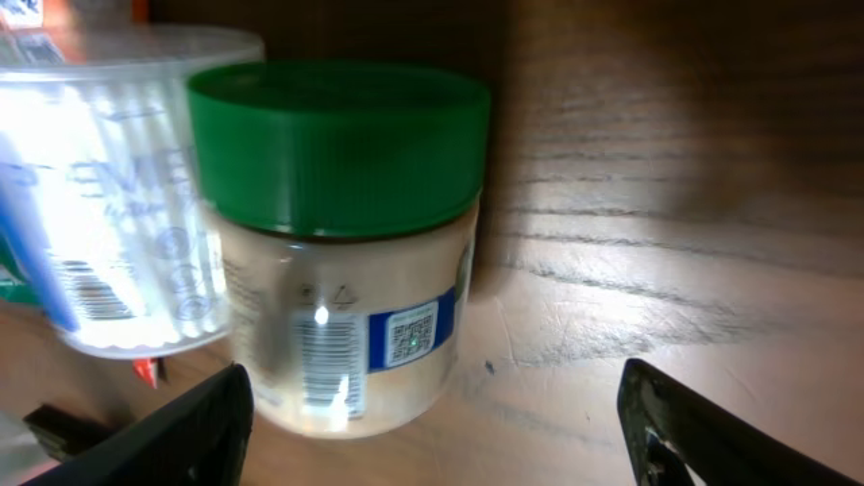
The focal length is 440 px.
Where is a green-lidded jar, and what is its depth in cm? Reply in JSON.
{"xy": [340, 142], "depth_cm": 7.4}
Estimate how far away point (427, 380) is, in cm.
10.9
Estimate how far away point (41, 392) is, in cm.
47.1
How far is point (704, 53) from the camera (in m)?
0.094
